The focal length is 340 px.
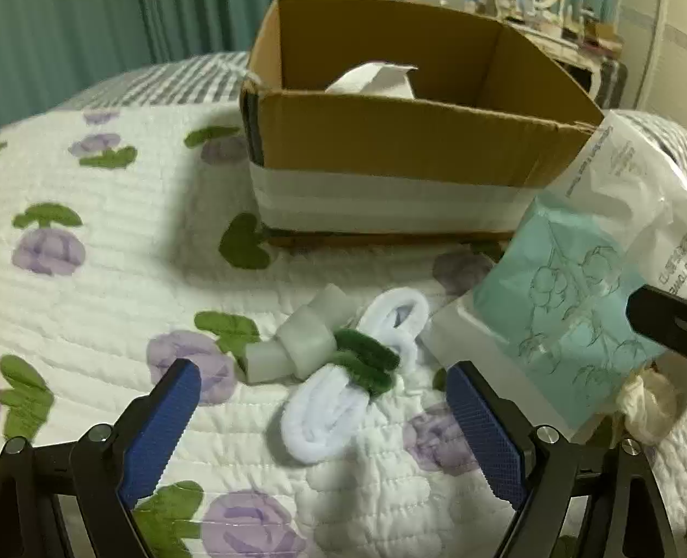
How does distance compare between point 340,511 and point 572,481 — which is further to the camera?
point 340,511

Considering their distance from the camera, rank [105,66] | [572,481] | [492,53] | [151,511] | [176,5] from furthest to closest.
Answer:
[176,5] → [105,66] → [492,53] → [151,511] → [572,481]

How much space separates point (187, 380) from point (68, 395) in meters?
0.071

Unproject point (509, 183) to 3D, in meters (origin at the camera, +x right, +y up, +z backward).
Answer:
(0.091, 0.051, -0.163)

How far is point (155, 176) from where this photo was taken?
0.209 metres

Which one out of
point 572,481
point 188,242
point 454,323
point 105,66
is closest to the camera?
point 572,481

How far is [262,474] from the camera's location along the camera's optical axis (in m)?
0.129

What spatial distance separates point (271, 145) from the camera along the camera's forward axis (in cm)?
13.5

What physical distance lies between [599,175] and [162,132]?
0.310 metres

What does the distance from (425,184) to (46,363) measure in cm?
20.2

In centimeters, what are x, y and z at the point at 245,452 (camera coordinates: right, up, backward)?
(-4.3, -7.9, -13.4)

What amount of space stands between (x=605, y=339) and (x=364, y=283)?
5.46 inches

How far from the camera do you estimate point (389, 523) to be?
0.120m

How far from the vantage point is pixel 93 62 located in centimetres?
95.3

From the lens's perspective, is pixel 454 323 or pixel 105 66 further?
pixel 105 66

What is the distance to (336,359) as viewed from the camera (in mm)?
156

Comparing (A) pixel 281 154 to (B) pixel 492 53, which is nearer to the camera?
(A) pixel 281 154

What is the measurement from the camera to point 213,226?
206 mm

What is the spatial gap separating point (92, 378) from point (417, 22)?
0.343 m

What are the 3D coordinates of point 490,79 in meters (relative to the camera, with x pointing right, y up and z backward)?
(0.150, 0.197, -0.269)

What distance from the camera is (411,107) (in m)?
0.122

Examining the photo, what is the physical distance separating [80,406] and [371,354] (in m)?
0.137

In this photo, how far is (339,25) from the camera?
226 millimetres
